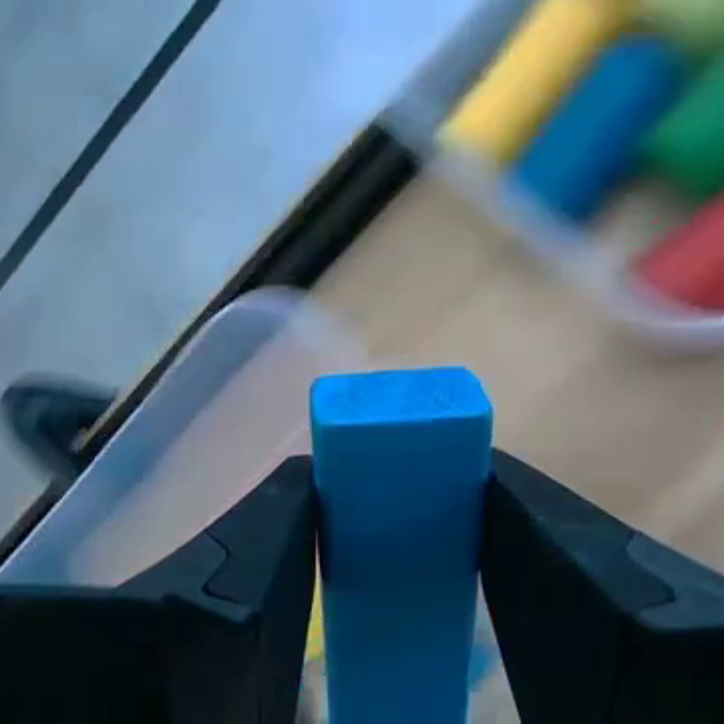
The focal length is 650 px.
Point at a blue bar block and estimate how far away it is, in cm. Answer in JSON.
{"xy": [582, 151], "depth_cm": 20.5}
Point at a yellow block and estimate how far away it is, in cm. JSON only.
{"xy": [560, 37], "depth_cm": 21.2}
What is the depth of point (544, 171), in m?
0.210
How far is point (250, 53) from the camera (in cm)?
145.3
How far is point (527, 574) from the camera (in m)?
0.079
